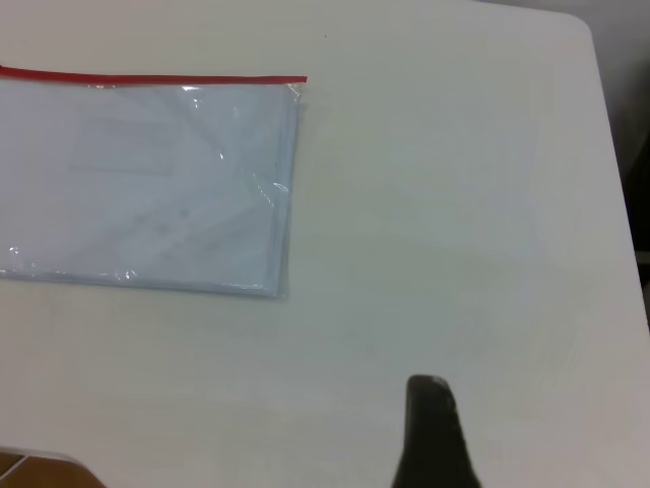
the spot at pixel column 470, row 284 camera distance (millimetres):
532
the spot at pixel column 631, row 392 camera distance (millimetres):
491
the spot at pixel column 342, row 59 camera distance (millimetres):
664
